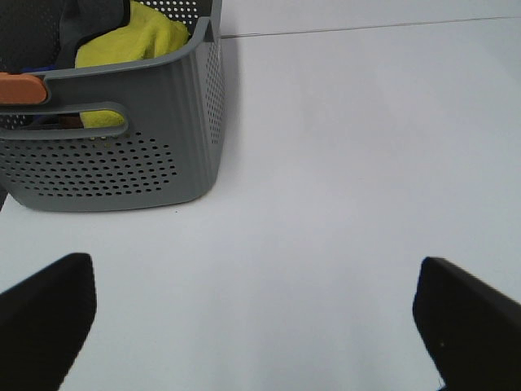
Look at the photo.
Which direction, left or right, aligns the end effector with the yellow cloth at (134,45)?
Left.
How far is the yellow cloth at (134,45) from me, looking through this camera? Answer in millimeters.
Around 445 mm.
